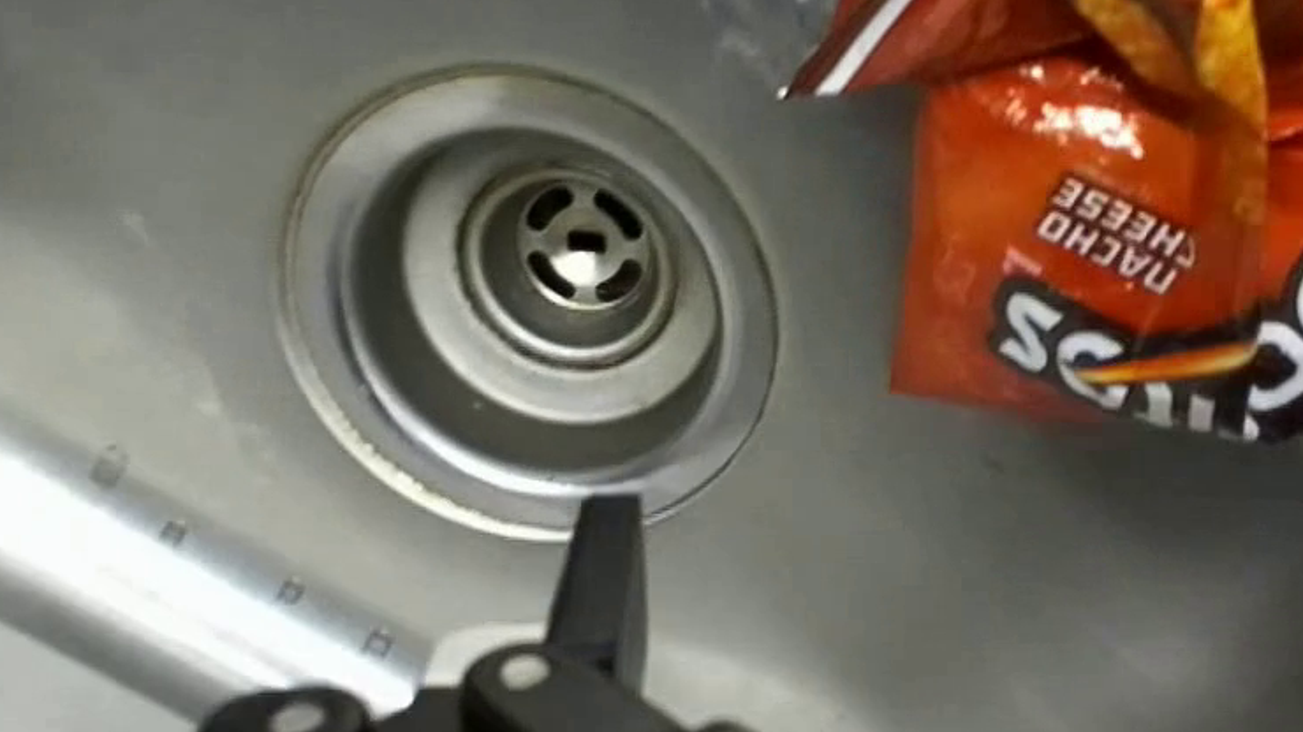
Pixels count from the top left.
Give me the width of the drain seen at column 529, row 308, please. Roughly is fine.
5 in.
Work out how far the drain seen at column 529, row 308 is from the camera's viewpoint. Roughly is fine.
13 in.
